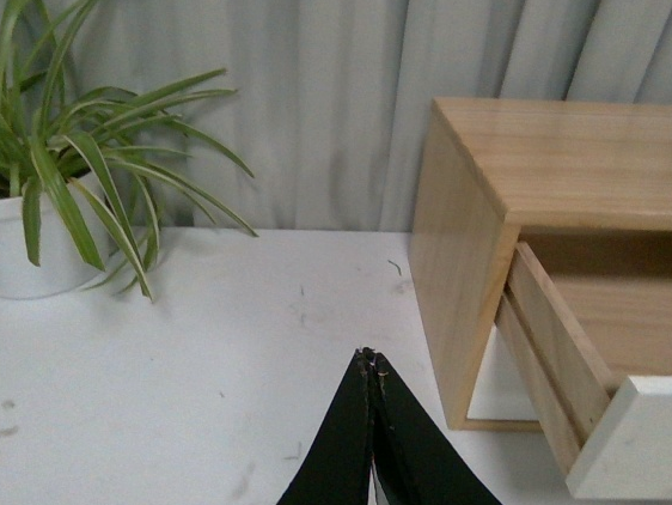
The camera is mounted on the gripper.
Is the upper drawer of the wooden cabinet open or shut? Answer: The upper drawer is pulled open.
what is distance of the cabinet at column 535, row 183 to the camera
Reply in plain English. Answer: The distance between the lens and the cabinet at column 535, row 183 is 32.9 centimetres.
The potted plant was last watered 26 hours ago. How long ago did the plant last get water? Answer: 26 hours ago
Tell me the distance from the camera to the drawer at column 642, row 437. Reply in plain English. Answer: The camera depth at the drawer at column 642, row 437 is 20.6 centimetres.
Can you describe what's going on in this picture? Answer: A wooden cabinet with its drawers pulled out stands on the right of a scuffed white surface, and a leafy green plant in a white pot sits on the left. Pale grey curtains hang behind them. The dark, pointed tips of a gripper reach in from the bottom of the view.
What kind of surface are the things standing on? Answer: A white tabletop with scuff marks
